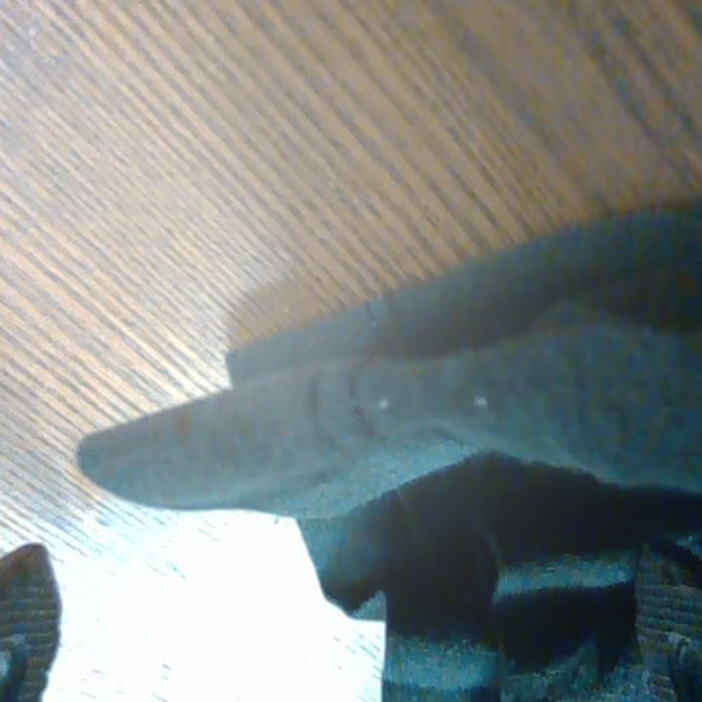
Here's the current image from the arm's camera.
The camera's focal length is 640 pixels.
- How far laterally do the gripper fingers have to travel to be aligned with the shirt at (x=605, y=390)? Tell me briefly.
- About 0.032m to the right.
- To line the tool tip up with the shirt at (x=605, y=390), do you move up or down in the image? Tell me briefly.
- Up, as the camera sees it.
